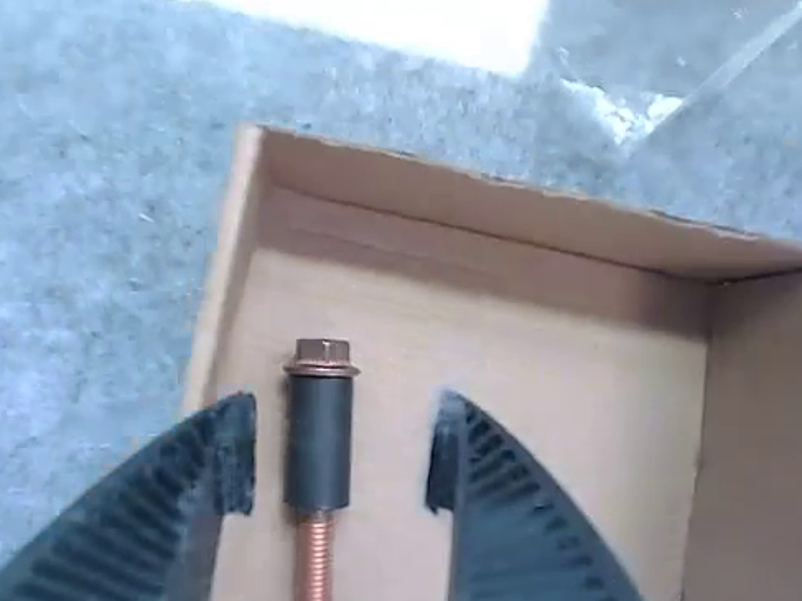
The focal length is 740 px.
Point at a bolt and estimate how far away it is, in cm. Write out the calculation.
Position in the image: (320, 369)
Endpoints: (285, 483), (348, 483)
Apparent size = 348 - 285 = 63 px
Actual size ≈ 1.7 cm
Distance = focal length × actual size / apparent size = 740 × 1.7 / 63 = 20.0 cm
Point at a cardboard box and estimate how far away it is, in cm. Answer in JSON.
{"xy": [646, 344], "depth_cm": 21.9}
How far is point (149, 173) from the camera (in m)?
0.213
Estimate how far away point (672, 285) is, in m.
0.222
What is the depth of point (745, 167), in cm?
23.1
